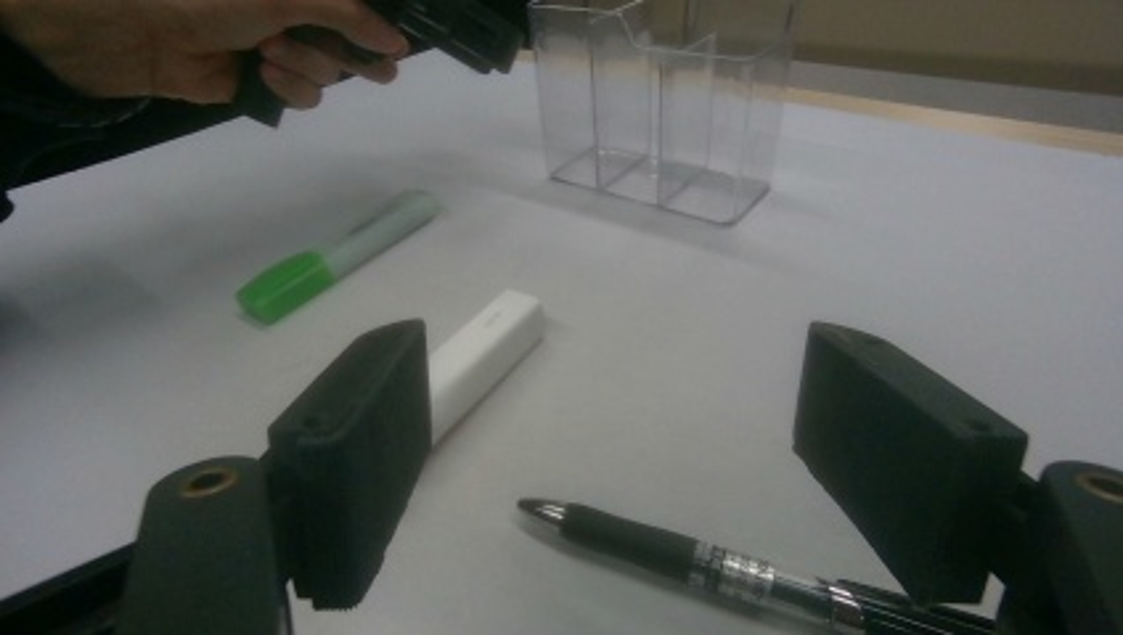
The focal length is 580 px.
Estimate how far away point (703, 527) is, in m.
0.175
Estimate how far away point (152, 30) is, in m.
0.269
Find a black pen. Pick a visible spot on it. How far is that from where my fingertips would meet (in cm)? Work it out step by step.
Where the fingertips would meet: pixel (606, 351), depth ≈ 11.2 cm
Black pen: pixel (851, 607), depth ≈ 14.5 cm
Forward = object depth - fingertip depth = 14.5 - 11.2 = 3.3 cm
Right of the fingertips ≈ 6.5 cm
Down from the fingertips ≈ 6.7 cm
Distance = √(forward² + right² + down²) = √(3.3² + 6.5² + 6.7²) = 9.9 cm
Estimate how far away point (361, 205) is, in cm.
35.9
